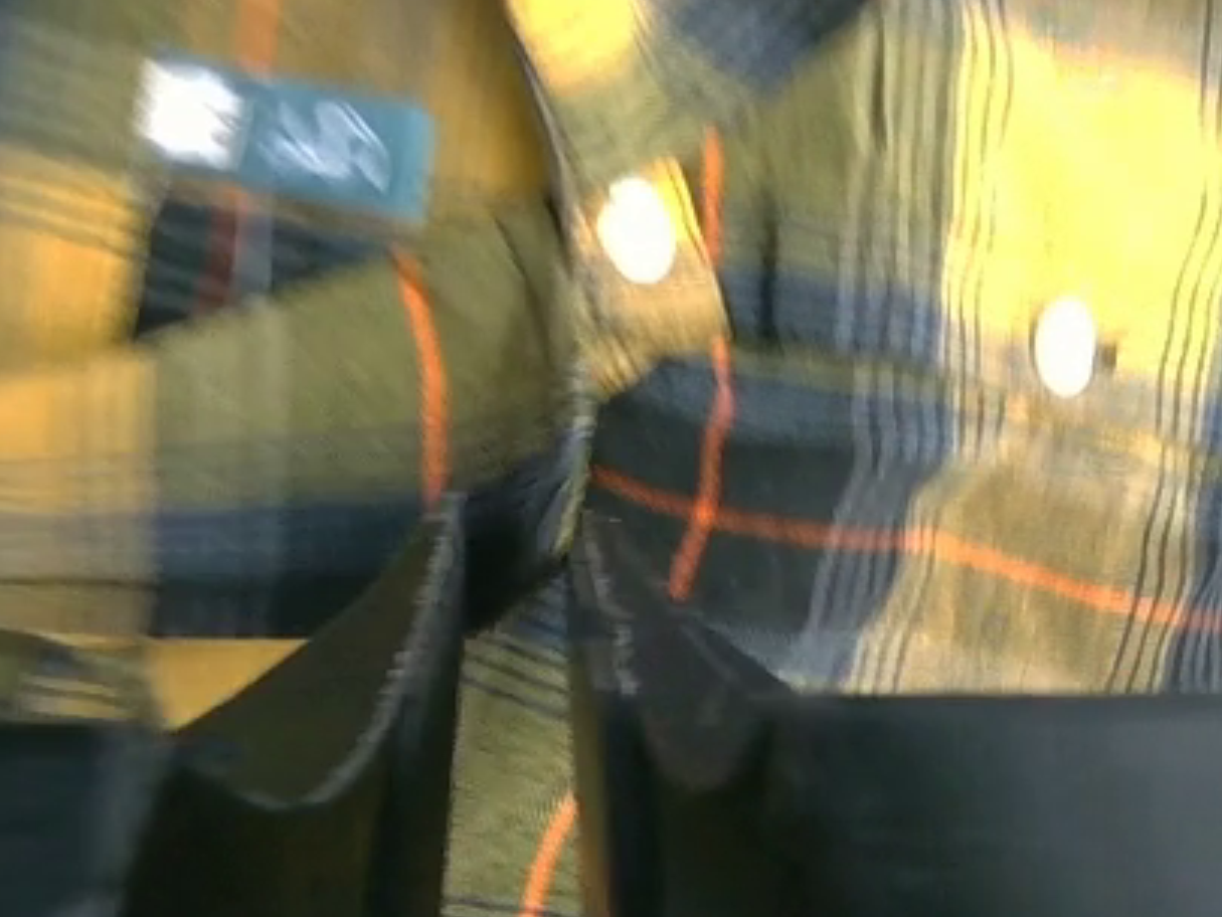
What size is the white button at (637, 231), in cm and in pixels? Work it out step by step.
True size ≈ 1.5 cm
Edge pixels: (613, 182), (661, 279)
Apparent size = √((661 - 613)² + (279 - 182)²) = 108 px
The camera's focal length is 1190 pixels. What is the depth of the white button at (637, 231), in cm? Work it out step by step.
Depth = focal length × true size / apparent size = 1190 × 1.5 / 108 = 16.5 cm
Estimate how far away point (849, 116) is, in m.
0.18
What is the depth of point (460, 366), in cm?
15.3
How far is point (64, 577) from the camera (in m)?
0.15
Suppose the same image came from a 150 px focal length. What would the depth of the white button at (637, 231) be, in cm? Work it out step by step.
Depth = focal length × true size / apparent size = 150 × 1.5 / 108 = 2.1 cm
